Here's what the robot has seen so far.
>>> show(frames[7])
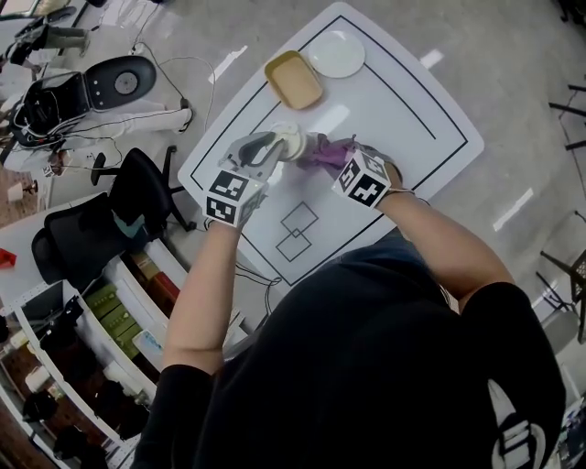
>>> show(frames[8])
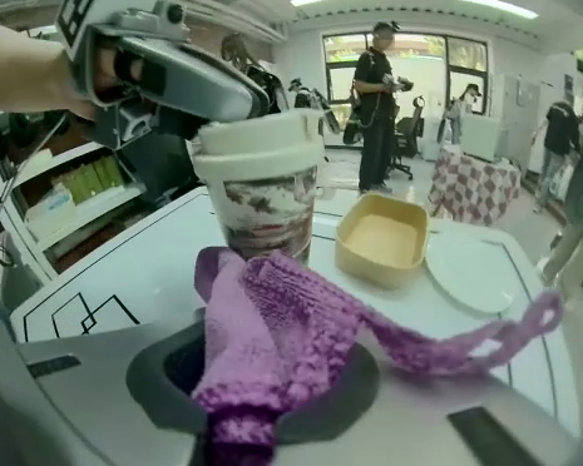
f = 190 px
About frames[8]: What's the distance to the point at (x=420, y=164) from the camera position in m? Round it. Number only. 3.3
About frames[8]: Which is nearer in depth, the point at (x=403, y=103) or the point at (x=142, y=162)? point at (x=142, y=162)
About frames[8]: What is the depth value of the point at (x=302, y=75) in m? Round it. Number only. 3.8
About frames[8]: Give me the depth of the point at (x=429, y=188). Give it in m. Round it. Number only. 2.5
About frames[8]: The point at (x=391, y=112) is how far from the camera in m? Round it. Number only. 1.6
